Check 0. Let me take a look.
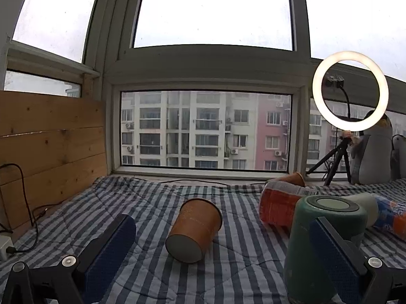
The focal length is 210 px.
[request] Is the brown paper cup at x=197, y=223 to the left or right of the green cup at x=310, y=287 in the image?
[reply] left
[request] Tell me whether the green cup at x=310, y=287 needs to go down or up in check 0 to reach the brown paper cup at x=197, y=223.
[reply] up
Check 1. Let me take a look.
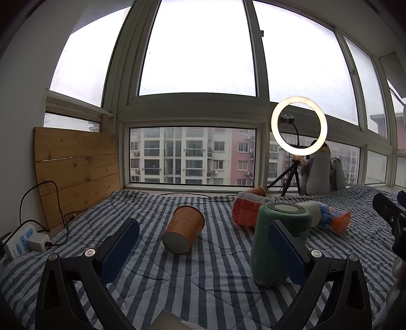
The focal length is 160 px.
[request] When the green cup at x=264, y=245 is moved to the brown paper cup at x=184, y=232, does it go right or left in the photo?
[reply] left
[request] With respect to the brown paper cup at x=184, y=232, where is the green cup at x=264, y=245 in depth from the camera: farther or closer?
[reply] closer
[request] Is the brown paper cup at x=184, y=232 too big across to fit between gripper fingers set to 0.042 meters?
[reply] yes
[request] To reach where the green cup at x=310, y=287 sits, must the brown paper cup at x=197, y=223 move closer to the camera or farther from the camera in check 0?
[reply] closer
